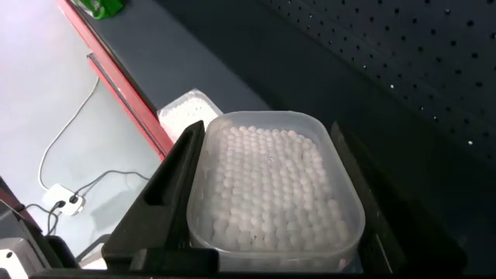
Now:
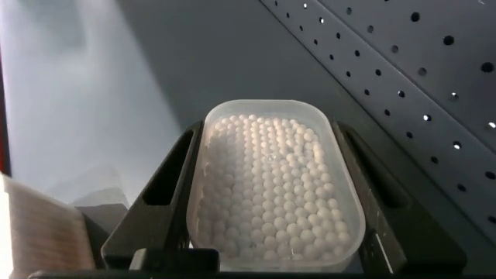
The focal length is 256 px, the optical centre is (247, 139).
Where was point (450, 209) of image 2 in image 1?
[389, 98]
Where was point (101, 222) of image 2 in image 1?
hidden
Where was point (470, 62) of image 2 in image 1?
[381, 27]
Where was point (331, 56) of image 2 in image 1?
[318, 34]
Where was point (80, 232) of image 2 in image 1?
hidden
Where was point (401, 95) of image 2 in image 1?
[358, 48]
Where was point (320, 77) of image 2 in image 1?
[314, 47]
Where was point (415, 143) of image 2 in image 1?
[369, 71]
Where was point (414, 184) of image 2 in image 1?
[371, 91]
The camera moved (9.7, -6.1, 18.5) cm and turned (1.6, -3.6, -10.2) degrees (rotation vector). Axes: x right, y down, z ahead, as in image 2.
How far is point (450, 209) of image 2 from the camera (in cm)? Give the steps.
In image 1: (389, 98)
Lens distortion: small
With the camera's turn undone = (389, 98) rotated by (-1.6, 3.6, 10.2) degrees = (415, 132)
Disparity in y = 132 - 209 = -77 px
Pixels from centre = 132 - 139 = -7 px
Depth = (focal length · move down - pixels from centre · move ahead) / disparity = (256 · (-6.1) - (-7) · 18.5) / (-77) = (-1561.6 - (-129.5)) / (-77) = -1432.1 / (-77) = 18.6 cm
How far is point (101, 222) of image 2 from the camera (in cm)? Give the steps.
In image 1: hidden, so can't triangulate
Depth by eye ≈ 18.2 cm
